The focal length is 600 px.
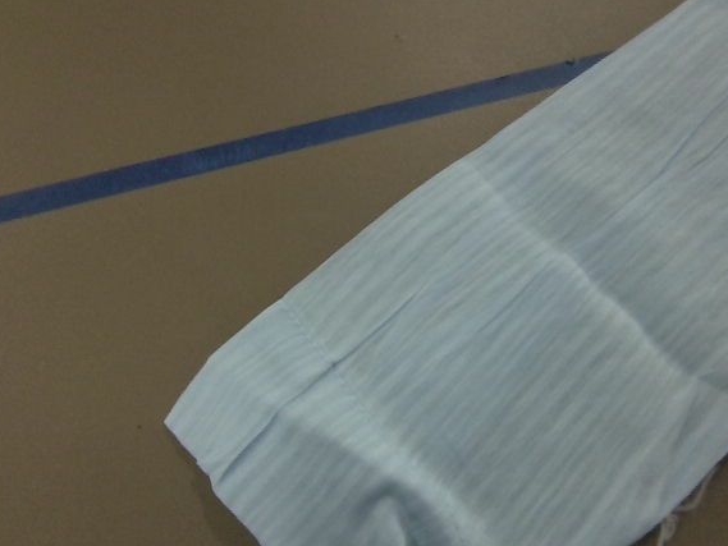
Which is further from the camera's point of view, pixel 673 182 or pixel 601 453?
pixel 673 182

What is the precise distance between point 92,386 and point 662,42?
235mm

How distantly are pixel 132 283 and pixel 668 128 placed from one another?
191 mm

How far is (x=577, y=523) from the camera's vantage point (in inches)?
6.29

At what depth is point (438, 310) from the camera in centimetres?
17.6

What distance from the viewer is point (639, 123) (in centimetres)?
21.3

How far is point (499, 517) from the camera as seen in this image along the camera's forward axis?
15.8 cm

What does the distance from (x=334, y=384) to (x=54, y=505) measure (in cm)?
8.7

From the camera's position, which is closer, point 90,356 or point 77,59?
point 90,356

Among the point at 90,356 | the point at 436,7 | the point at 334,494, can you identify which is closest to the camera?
the point at 334,494

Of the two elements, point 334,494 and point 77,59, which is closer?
point 334,494

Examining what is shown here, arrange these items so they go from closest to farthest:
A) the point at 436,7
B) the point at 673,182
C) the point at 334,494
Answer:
the point at 334,494, the point at 673,182, the point at 436,7

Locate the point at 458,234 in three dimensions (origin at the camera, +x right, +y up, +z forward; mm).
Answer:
(30, 12, 190)

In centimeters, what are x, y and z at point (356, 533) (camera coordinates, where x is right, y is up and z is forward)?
(-0.2, -6.8, 15.3)

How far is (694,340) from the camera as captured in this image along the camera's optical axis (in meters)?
0.179

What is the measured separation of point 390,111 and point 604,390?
0.119 metres

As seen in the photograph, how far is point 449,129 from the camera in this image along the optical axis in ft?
0.704

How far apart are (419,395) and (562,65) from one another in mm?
142

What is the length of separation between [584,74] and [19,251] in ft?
0.680

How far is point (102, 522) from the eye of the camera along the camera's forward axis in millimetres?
165

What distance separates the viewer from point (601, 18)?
0.774 ft

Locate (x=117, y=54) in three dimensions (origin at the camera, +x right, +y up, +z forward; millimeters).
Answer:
(-90, 80, 219)

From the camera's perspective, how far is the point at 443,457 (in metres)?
0.161
